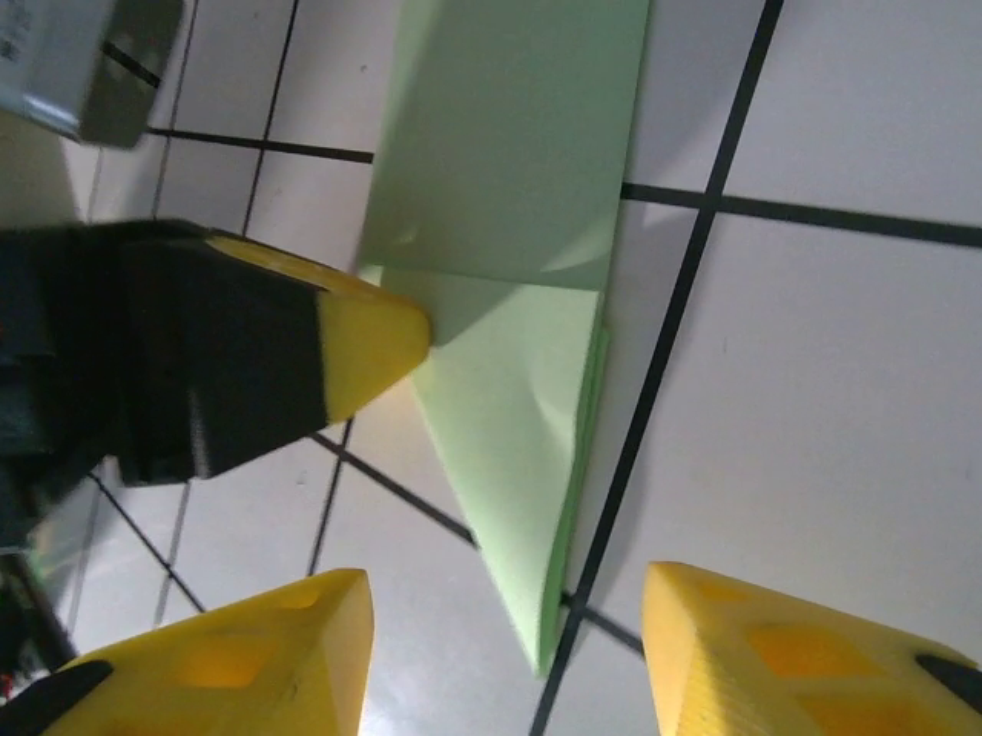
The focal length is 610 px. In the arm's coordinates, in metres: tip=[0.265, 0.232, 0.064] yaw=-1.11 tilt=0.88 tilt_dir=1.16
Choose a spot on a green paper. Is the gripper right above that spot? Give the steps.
Green paper: pixel (496, 198)
Spot straight below the gripper: (655, 557)
Gap right in the picture ≈ -0.040 m
Gap up in the picture ≈ 0.098 m
Picture right, in the arm's axes = (cos(yaw), sin(yaw)) = (cos(-1.11), sin(-1.11)) = (0.445, -0.896)
Picture up, in the arm's axes = (-sin(yaw), cos(yaw)) = (0.896, 0.445)
Move = gap right × picture right + gap up × picture up = -0.040 × (0.445, -0.896) + 0.098 × (0.896, 0.445) = (0.070, 0.079) m
Target = tip + move = (0.265, 0.232) + (0.070, 0.079) = (0.335, 0.311) m
Distance to move = √(0.070² + 0.079²) = 0.106 m
Lined up (within 0.02 m)? 0.106 ≥ 0.02, so no
